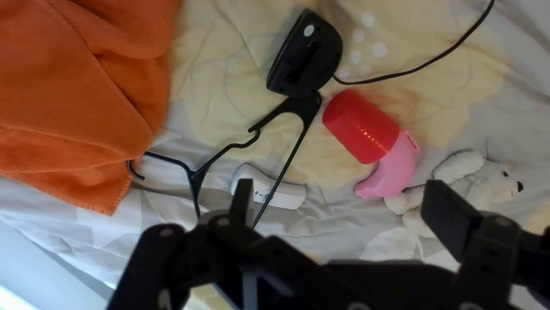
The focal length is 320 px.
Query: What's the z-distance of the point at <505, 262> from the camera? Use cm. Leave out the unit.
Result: 8.7
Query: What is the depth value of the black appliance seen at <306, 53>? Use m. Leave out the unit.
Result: 0.355
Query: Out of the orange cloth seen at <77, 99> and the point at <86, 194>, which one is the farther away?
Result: point at <86, 194>
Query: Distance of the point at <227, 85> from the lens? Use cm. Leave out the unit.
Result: 42.3
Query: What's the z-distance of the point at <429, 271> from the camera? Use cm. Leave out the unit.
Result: 9.2
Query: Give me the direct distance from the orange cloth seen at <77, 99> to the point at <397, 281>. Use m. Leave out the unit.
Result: 0.377
